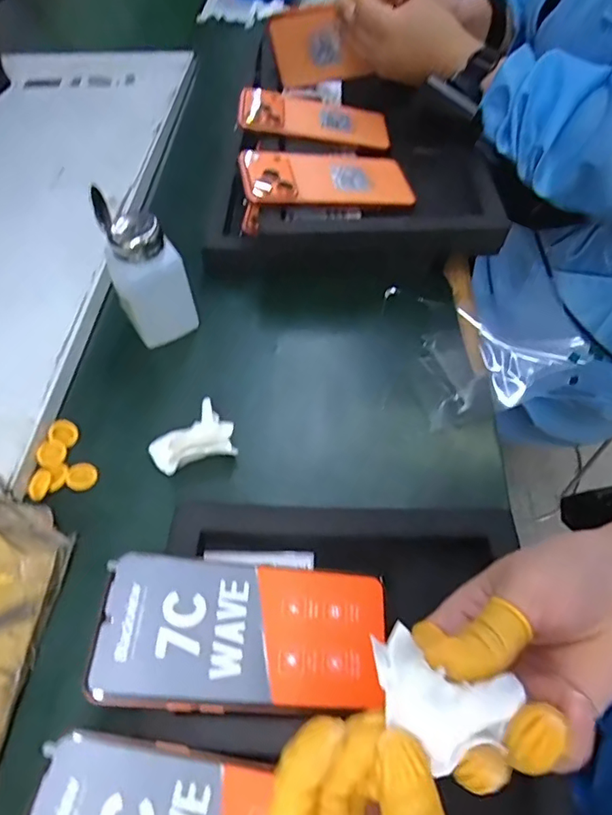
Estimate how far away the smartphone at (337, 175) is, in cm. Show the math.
Edge pixels: (241, 178), (410, 185)
Actual size across the line of sight ≈ 15.4 cm
Apparent size = √((410 - 241)² + (185 - 178)²) = 169 px
Focal length ≈ 510 px
Distance from the camera = focal length · actual size / apparent size = 510 · 15.4 / 169 = 46.5 cm
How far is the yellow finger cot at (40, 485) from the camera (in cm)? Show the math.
Edge pixels: (47, 469), (32, 501)
Actual size across the line of sight ≈ 2.4 cm
Apparent size = √((47 - 32)² + (501 - 469)²) = 35 px
Distance from the camera = focal length · actual size / apparent size = 510 · 2.4 / 35 = 35.0 cm
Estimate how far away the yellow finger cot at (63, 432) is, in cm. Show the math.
Edge pixels: (49, 427), (78, 439)
Actual size across the line of sight ≈ 2.4 cm
Apparent size = √((78 - 49)² + (439 - 427)²) = 31 px
Distance from the camera = focal length · actual size / apparent size = 510 · 2.4 / 31 = 39.5 cm
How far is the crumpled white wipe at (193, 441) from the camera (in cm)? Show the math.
Edge pixels: (163, 474), (227, 421)
Actual size across the line of sight ≈ 6.2 cm
Apparent size = √((227 - 163)² + (474 - 421)²) = 83 px
Distance from the camera = focal length · actual size / apparent size = 510 · 6.2 / 83 = 38.1 cm
